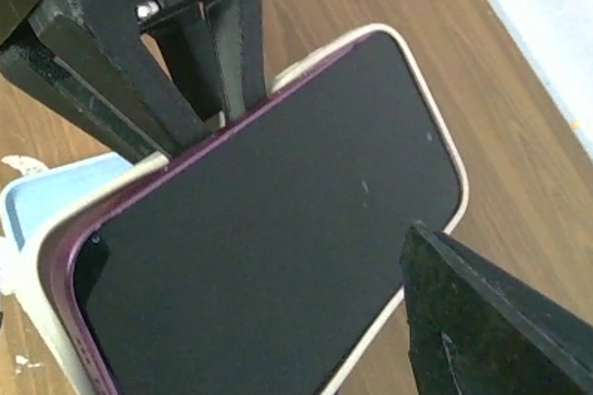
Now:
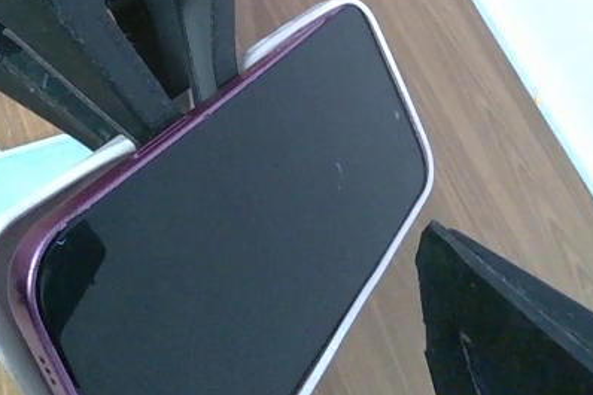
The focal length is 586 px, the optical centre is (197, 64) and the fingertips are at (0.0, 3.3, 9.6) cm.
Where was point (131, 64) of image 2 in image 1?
[164, 88]
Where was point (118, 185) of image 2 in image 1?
[148, 193]
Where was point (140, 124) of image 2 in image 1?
[173, 141]
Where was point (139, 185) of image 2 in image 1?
[168, 194]
